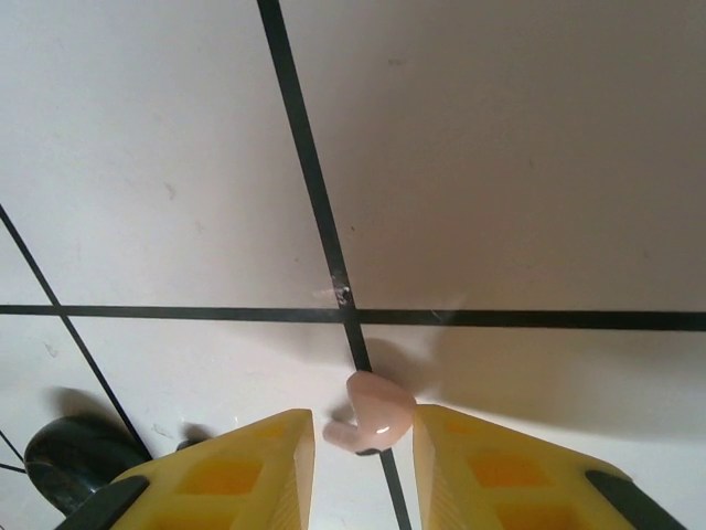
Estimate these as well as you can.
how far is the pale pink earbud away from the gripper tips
0.3 inches
